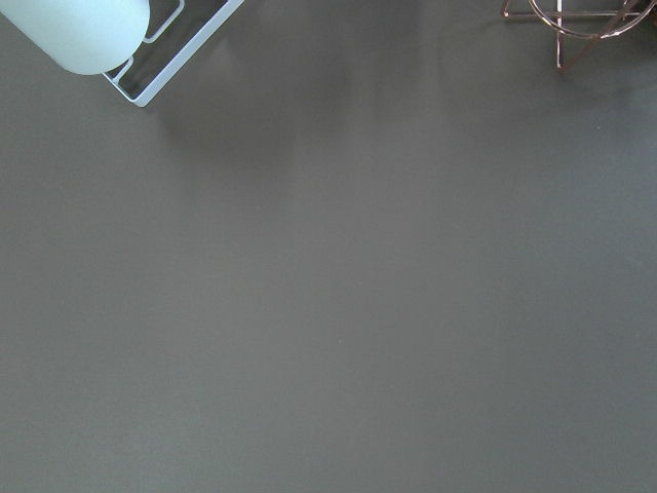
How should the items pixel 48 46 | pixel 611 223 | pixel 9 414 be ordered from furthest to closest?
pixel 9 414
pixel 611 223
pixel 48 46

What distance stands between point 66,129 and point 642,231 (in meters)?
0.449

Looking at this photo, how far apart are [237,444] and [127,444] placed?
0.290 ft

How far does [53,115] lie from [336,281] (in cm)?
26.7

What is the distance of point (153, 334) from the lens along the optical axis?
1.229ft

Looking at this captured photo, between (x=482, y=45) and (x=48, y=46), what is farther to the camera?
(x=482, y=45)

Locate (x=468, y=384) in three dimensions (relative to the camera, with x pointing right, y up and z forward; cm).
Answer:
(10.3, -10.0, 35.2)

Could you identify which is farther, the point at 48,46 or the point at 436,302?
the point at 436,302

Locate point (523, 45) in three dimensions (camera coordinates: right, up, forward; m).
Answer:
(0.144, 0.151, 0.353)

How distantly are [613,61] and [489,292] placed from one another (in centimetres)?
19.1

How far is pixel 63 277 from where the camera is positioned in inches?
15.08

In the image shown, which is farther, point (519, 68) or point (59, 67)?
point (59, 67)

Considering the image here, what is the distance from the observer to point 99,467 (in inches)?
14.77

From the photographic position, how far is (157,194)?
0.378 metres

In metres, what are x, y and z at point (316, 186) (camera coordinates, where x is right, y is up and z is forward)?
(-0.009, 0.048, 0.366)

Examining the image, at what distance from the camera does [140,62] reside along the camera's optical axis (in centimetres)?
36.3

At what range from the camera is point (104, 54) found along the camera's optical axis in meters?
0.267

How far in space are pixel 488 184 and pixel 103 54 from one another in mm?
266

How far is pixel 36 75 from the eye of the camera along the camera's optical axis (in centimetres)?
39.2

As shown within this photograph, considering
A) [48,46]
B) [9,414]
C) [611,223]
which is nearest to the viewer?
[48,46]

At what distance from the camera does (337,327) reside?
0.361 m

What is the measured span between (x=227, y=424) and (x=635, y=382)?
0.302m

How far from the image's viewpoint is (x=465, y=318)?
0.353m
